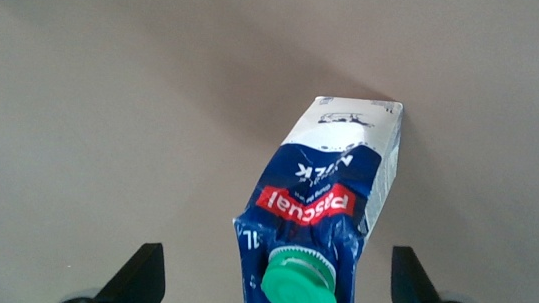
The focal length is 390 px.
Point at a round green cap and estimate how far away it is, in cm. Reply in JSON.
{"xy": [297, 284], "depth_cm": 15.6}
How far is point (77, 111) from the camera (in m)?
0.420
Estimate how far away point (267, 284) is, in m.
0.163
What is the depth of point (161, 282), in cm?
14.6
